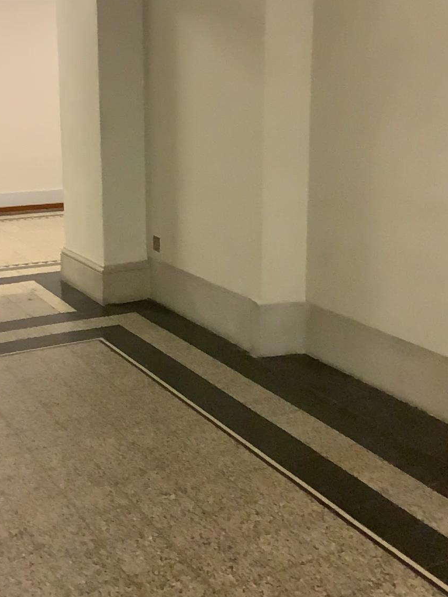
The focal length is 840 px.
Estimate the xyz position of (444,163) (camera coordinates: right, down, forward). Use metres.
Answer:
(0.95, -0.58, 3.65)

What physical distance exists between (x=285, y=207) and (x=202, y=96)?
0.88 metres

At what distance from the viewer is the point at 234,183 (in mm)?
4621

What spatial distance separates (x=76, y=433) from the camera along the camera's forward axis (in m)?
3.67

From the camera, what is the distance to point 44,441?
3.58 meters

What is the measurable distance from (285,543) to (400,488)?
591 millimetres

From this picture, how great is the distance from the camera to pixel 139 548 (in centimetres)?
282

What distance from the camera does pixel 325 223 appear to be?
4.46 meters

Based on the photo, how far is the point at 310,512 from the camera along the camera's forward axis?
10.1 feet

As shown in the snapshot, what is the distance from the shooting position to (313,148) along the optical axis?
14.6 feet

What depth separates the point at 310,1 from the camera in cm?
427

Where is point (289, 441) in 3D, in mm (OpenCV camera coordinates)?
(278, 602, 3636)

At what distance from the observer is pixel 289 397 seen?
4.09 m

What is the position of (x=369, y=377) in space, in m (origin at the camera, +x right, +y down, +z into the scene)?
(0.73, 0.39, 4.31)
